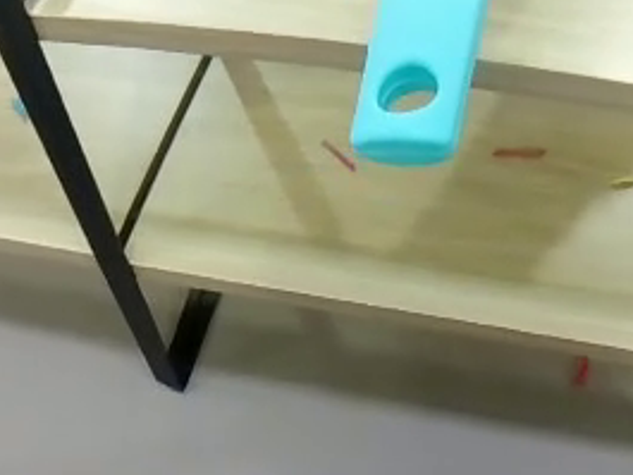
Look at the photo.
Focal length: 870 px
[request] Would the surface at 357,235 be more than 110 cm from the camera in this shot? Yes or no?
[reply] No.
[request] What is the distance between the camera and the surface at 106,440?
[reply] 59.4 cm.
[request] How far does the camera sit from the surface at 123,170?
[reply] 52.6 cm.
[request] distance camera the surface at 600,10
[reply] 31.5 cm.
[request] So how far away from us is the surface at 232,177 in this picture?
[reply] 51.5 cm.
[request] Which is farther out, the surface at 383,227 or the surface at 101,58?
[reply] The surface at 101,58.
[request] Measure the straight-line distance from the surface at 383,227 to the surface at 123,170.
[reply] 16.7 cm.
